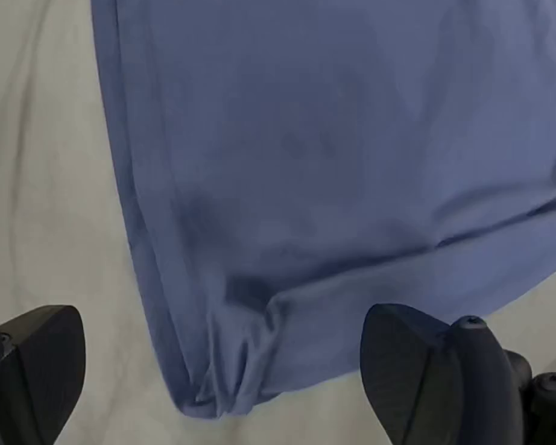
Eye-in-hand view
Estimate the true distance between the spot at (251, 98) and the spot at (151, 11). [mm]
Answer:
about 85 millimetres
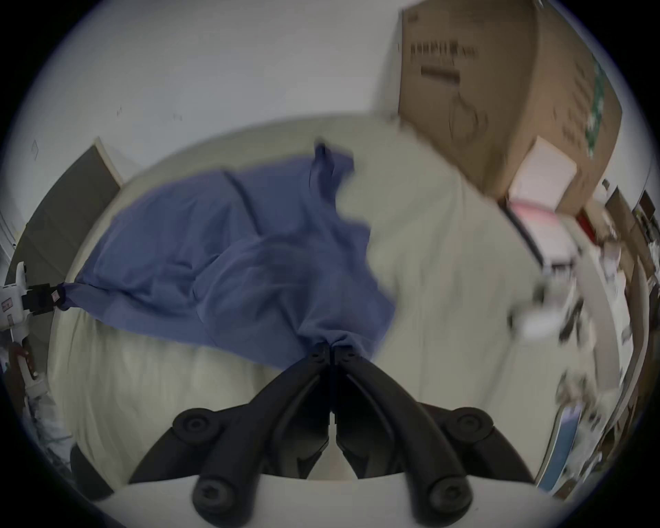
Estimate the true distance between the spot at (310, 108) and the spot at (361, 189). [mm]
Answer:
about 623 millimetres
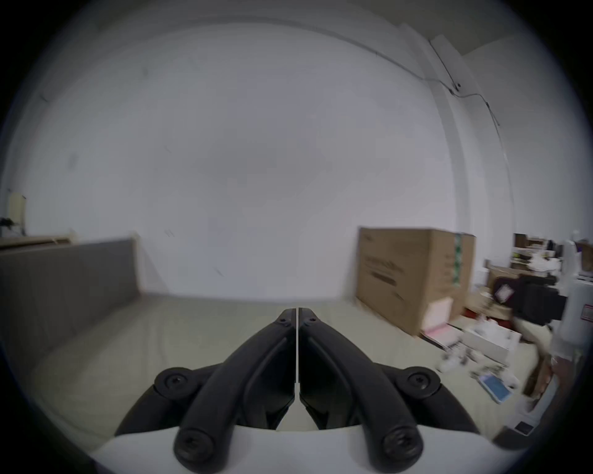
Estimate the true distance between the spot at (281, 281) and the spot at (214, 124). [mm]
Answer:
about 1142 millimetres
